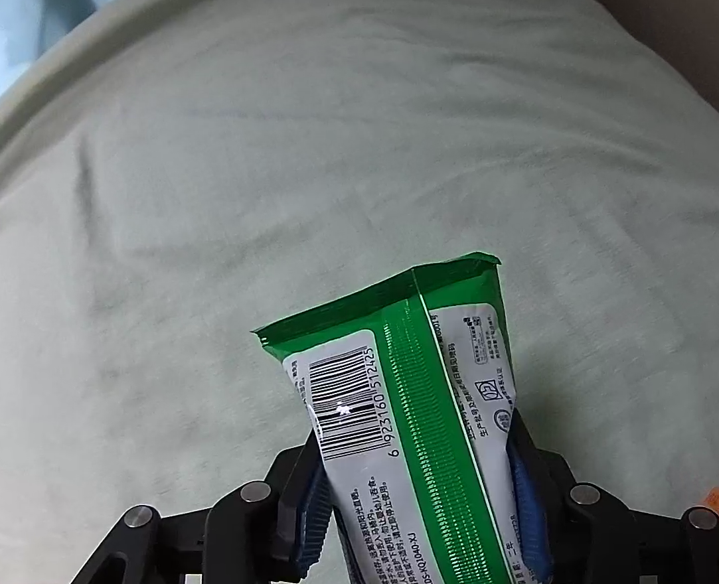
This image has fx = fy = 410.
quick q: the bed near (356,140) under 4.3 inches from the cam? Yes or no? no
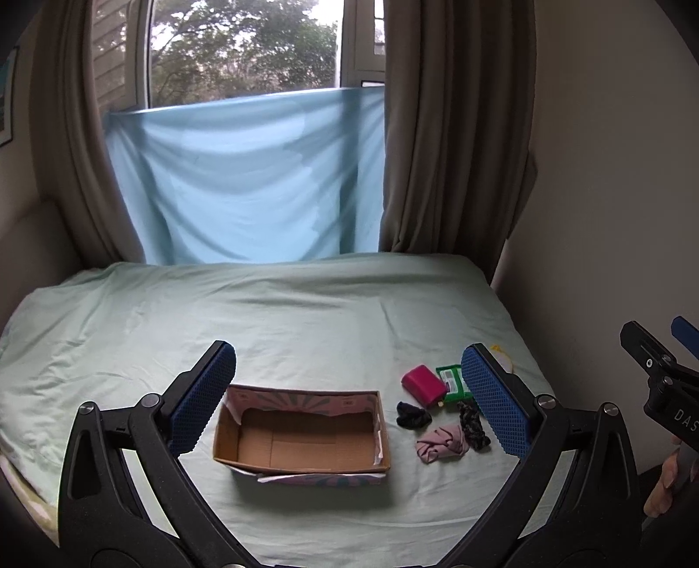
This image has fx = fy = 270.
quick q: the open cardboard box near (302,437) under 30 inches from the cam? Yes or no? yes
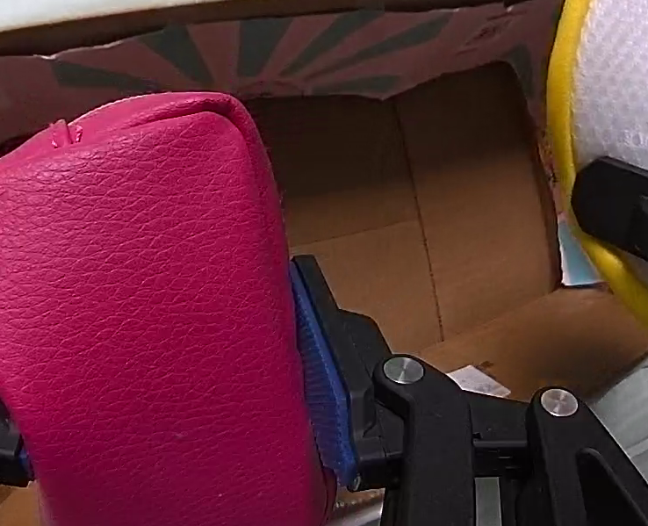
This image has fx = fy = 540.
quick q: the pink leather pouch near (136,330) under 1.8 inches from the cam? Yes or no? no
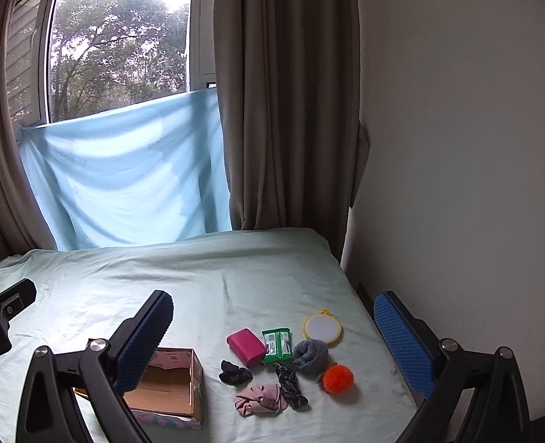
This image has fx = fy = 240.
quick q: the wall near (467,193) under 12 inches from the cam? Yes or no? no
